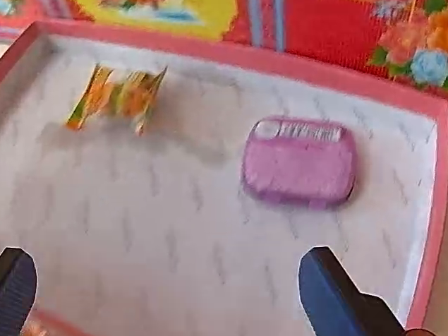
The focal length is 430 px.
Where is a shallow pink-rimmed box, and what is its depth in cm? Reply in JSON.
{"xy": [441, 202], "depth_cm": 16.9}
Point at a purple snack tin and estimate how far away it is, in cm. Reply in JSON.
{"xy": [300, 163], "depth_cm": 20.9}
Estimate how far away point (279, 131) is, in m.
0.223
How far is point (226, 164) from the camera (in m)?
0.237
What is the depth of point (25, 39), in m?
0.296
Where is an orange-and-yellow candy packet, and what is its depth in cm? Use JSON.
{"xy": [116, 96], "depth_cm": 25.3}
